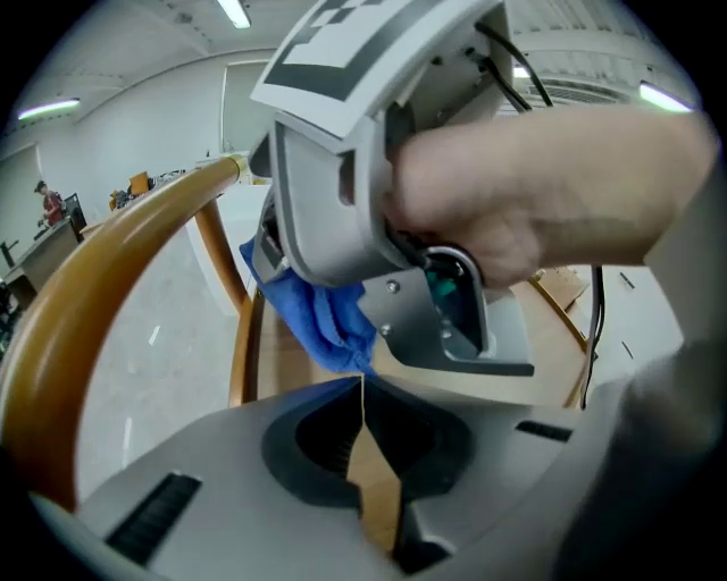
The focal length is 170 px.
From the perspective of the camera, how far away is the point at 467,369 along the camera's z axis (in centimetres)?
7.9

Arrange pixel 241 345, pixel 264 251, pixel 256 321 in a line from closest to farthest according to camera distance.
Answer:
pixel 264 251, pixel 241 345, pixel 256 321

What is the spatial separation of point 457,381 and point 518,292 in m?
0.319

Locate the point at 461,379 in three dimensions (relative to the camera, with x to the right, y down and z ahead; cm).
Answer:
(10.7, 9.5, 16.1)

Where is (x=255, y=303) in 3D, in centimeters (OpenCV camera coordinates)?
(-11.3, 1.2, 16.3)

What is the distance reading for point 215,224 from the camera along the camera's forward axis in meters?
0.101

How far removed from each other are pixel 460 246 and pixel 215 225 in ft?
0.526

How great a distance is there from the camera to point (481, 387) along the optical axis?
6.14 inches

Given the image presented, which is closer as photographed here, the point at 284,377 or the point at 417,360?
the point at 417,360

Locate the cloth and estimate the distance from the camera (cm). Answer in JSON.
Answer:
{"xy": [325, 318], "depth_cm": 11.6}

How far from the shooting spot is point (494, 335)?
3.14 inches

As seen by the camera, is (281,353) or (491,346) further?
(281,353)

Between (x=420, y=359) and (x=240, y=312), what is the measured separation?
7.13 inches

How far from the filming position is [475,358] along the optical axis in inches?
3.00

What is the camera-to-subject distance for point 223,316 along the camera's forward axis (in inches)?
33.86

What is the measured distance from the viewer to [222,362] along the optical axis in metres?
0.681

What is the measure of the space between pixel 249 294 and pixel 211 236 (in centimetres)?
7.7

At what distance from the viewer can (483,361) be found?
7.3cm
